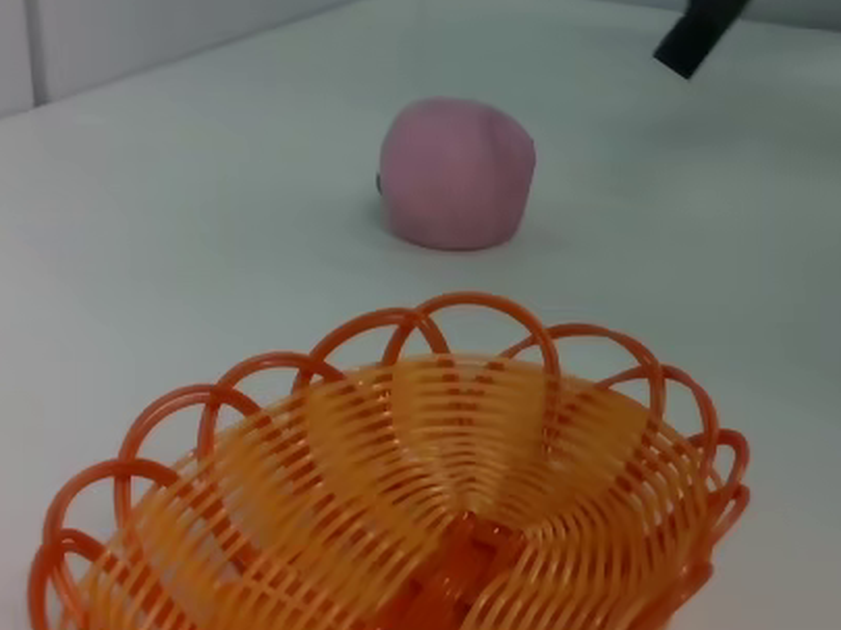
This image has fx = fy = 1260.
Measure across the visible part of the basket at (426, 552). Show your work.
Real span ≈ 12.7 cm
Edge pixels: (44, 527), (729, 527)
Span in the image = 729 - 44 = 685 px
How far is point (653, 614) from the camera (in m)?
0.23
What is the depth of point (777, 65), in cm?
69.7
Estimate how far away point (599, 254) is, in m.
0.45
